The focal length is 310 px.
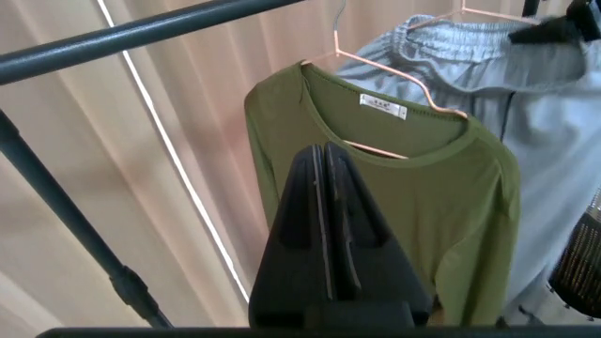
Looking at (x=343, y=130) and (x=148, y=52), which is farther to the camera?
(x=148, y=52)

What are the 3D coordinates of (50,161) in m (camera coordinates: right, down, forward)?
(-0.455, -0.016, 0.561)

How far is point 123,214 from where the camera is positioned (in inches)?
27.03

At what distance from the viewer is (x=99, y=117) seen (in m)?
0.57

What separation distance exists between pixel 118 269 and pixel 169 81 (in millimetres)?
356

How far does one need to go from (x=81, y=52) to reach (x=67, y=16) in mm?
252

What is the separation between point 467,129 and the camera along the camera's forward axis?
1.101ft

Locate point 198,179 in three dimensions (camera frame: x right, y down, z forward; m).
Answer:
(-0.219, 0.023, 0.684)

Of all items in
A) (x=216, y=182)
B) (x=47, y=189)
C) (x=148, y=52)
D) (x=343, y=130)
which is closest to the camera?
(x=47, y=189)

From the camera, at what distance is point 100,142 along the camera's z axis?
23.48 inches

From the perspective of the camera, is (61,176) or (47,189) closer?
(47,189)

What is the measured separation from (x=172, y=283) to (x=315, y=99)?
69.2 centimetres

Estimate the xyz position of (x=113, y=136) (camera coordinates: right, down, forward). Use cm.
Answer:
(-36.0, -6.5, 59.7)

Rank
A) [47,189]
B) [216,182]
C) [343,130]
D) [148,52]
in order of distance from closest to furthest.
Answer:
[47,189], [343,130], [148,52], [216,182]

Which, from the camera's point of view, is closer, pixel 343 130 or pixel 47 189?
pixel 47 189

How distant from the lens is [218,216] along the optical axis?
753 millimetres

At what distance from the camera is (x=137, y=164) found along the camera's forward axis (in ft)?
2.10

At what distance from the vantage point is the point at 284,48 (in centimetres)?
63.4

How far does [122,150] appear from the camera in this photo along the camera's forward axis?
617 mm

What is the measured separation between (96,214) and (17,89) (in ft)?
0.90

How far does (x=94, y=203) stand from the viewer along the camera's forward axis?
63.7 cm

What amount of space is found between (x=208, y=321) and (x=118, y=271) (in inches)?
27.87

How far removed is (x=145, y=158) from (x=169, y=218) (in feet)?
0.57
